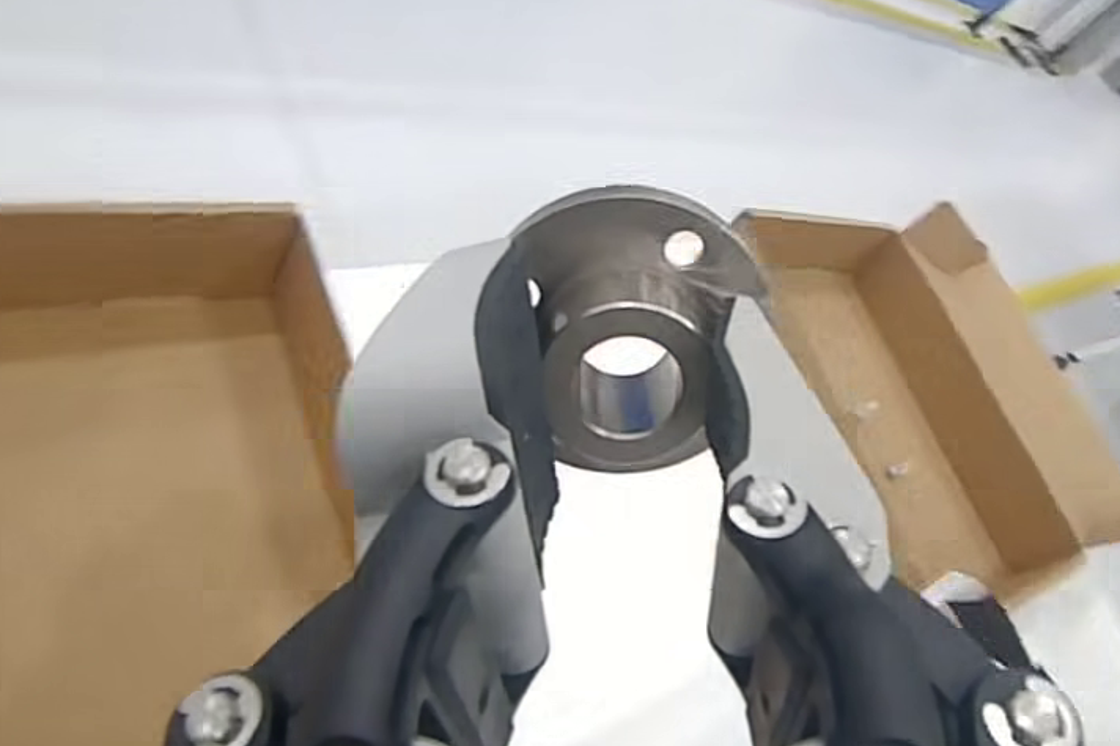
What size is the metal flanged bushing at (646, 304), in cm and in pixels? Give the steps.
Actual size ~ 5.1 cm
Endpoints: (626, 187), (675, 463)
Apparent size = sqrt((675 - 626)**2 + (463 - 187)**2) = 280 px
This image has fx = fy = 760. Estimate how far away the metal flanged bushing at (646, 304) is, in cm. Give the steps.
Depth = focal length * actual size / apparent size = 760 * 5.1 / 280 = 13.8 cm
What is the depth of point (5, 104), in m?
1.035
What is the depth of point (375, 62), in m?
1.495
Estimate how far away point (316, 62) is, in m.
1.411
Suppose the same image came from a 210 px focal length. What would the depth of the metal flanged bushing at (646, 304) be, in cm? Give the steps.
Depth = focal length * actual size / apparent size = 210 * 5.1 / 280 = 3.8 cm
